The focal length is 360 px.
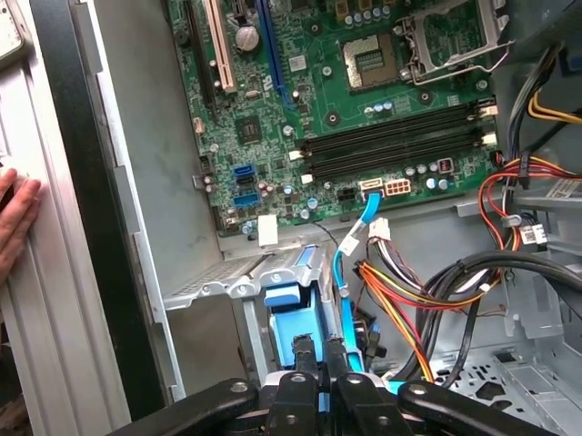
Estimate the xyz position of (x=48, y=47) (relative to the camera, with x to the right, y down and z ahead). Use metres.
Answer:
(-0.110, -0.080, 0.162)

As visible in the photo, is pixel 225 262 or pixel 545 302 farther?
pixel 225 262

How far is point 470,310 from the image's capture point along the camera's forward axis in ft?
1.003

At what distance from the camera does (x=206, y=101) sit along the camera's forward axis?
0.307m

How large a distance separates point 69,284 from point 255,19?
1.040 ft

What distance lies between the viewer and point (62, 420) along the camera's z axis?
38.4 cm

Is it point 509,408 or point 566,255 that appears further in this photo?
point 509,408

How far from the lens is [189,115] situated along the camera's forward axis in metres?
0.321

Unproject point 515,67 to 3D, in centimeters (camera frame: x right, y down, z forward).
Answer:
(18.2, -12.6, 28.8)

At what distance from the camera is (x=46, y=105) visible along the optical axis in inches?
14.03

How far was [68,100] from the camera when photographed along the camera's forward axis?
0.163 metres

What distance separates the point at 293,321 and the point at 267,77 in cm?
21.7

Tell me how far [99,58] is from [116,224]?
78 millimetres

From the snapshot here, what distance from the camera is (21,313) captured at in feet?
1.249

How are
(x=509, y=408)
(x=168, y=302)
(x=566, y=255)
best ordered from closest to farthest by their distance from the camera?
(x=168, y=302)
(x=566, y=255)
(x=509, y=408)

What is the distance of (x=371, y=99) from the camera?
0.971 feet

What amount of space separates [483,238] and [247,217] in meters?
0.204

